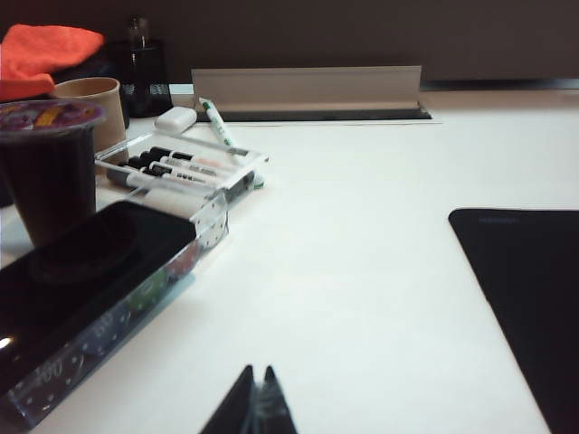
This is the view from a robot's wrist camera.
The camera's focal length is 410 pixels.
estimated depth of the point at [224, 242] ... 36.3 centimeters
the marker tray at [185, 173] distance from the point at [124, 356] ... 21.9 centimeters
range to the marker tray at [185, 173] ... 43.5 centimeters
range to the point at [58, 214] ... 31.4 centimeters
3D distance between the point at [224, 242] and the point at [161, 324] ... 9.8 centimeters
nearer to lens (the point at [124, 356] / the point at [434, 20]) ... the point at [124, 356]
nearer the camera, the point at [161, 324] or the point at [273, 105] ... the point at [161, 324]
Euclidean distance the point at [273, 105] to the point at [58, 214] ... 42.6 centimeters
